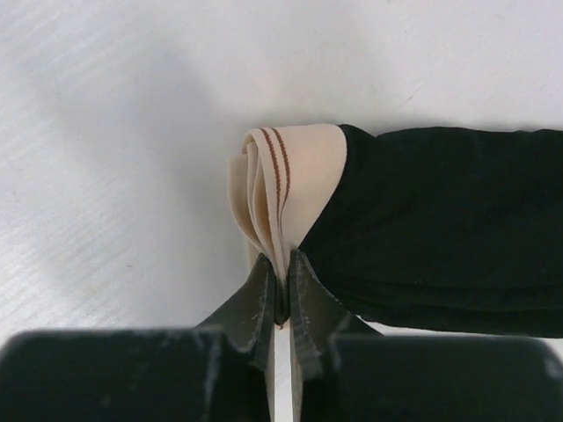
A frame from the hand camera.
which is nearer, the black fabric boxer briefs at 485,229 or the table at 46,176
table

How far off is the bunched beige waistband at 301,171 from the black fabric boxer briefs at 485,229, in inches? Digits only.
3.8

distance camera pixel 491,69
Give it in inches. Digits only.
6.8

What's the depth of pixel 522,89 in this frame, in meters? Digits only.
0.179

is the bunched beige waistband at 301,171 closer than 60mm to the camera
No.

